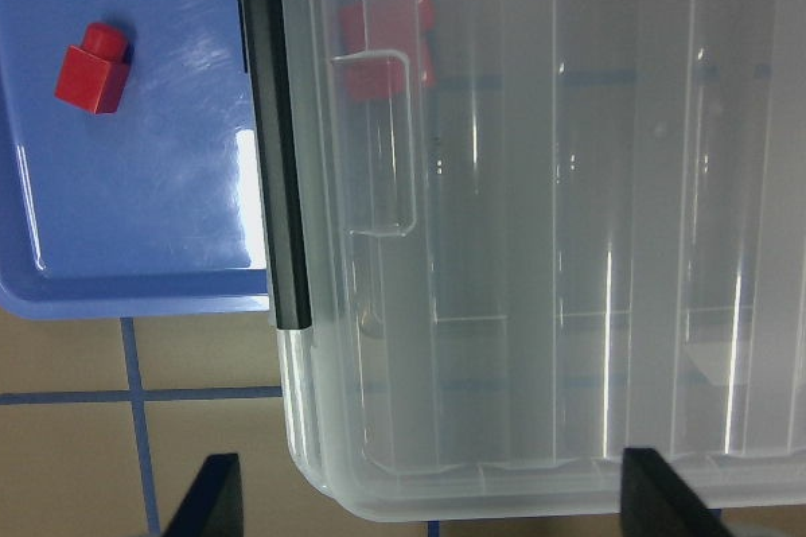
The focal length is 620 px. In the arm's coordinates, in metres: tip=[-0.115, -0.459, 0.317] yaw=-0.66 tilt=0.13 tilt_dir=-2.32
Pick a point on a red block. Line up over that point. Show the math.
Red block: pixel (93, 76)
Where the gripper would land: (400, 219)
Error right in the image ≈ -0.207 m
Error up in the image ≈ 0.107 m
Image right, in the arm's axes = (cos(yaw), sin(yaw)) = (cos(-0.66), sin(-0.66)) = (0.790, -0.613)
Image up, in the arm's axes = (-sin(yaw), cos(yaw)) = (0.613, 0.790)
Move = error right × image right + error up × image up = -0.207 × (0.790, -0.613) + 0.107 × (0.613, 0.790) = (-0.098, 0.211) m
New position = tip + move = (-0.115, -0.459) + (-0.098, 0.211) = (-0.213, -0.248) m
Distance to move = √((-0.098)² + 0.211²) = 0.233 m
Lined up before moving (within 0.02 m)? 0.233 ≥ 0.02, so no
